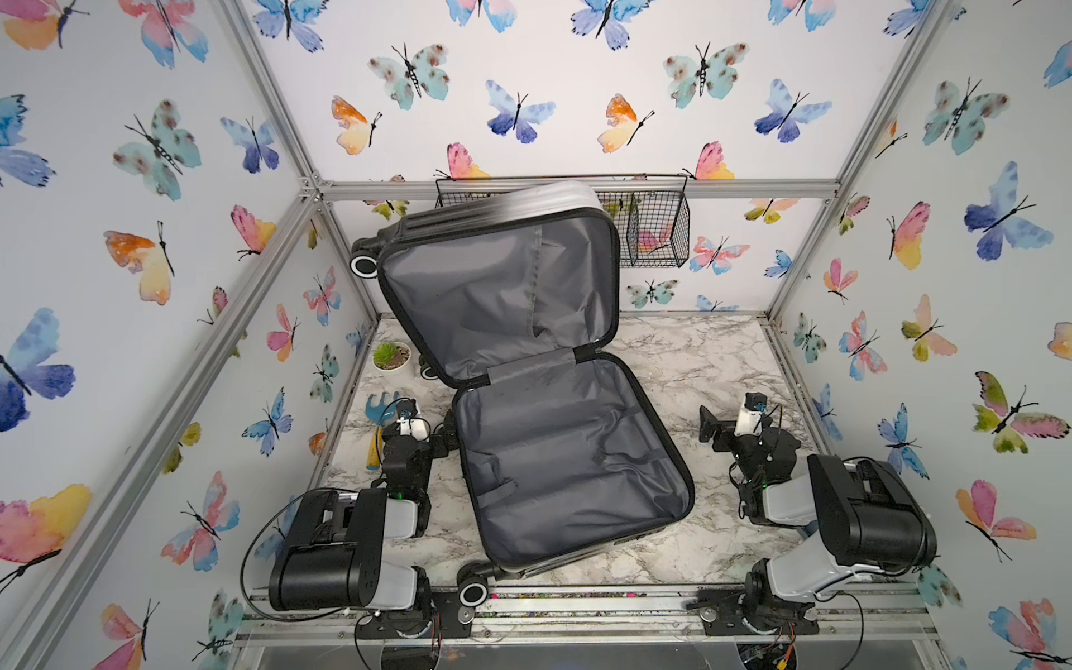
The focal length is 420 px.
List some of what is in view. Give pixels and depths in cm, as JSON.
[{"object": "black white space suitcase", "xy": [564, 445], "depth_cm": 94.9}]
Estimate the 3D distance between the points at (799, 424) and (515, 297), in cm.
74.4
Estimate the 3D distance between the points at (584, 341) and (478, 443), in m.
0.34
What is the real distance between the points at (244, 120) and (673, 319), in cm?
107.0
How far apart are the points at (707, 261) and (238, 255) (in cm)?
106.7
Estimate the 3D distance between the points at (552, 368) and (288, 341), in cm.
57.7
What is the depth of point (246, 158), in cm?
78.0
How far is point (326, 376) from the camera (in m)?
1.06
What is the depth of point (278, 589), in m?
0.43
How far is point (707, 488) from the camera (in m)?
0.91
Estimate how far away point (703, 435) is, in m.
0.86
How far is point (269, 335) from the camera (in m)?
0.85
